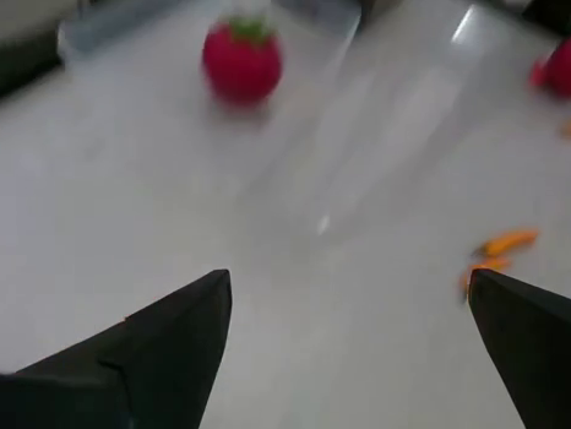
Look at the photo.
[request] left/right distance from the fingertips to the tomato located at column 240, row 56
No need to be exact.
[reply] I'd say 0.07 m to the left.
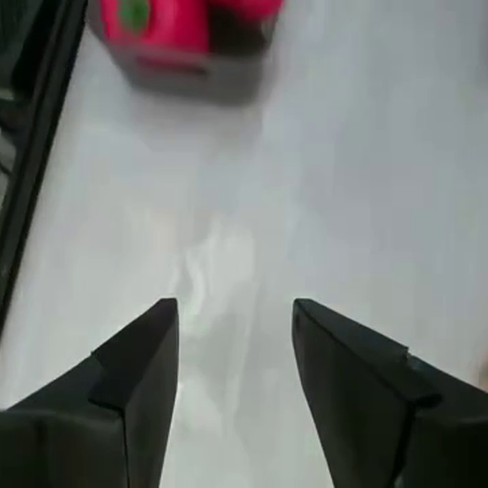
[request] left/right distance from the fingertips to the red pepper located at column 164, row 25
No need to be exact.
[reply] I'd say 0.04 m to the left.
